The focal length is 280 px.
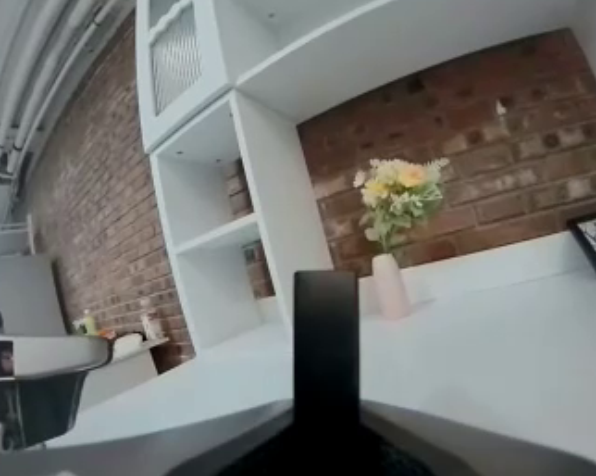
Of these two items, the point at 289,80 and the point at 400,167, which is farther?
the point at 289,80

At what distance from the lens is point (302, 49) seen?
16.84 inches

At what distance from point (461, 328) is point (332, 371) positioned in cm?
35.3

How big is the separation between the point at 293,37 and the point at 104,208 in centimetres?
132.0

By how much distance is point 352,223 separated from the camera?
2.346 ft

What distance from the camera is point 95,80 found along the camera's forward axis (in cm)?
147.1

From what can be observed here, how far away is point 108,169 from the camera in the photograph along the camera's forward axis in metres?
1.361

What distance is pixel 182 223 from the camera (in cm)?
64.8

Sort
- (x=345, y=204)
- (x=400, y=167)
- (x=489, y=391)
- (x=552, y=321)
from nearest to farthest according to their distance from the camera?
(x=489, y=391) < (x=552, y=321) < (x=400, y=167) < (x=345, y=204)

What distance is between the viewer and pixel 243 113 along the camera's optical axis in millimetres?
502

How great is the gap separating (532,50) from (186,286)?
984mm

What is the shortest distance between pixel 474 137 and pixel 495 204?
0.162 m

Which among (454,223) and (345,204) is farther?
(345,204)

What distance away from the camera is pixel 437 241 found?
612 mm

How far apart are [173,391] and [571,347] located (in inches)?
22.13

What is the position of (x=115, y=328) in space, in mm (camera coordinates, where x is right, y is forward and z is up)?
(-1077, 1453, -511)

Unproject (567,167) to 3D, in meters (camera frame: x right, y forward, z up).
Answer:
(0.591, 0.454, 0.170)

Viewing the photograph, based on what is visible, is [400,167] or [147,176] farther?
[147,176]

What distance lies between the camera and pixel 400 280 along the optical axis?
1.610 feet

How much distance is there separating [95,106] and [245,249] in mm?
1470

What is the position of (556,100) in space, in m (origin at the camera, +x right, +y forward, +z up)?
(0.575, 0.452, 0.327)

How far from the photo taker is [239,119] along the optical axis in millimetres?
490

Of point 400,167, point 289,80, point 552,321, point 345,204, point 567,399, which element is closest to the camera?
point 567,399
